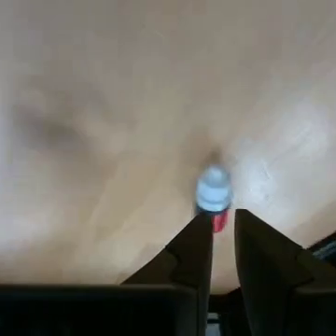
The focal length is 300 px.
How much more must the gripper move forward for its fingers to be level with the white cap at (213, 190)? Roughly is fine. That'd be 4 cm.
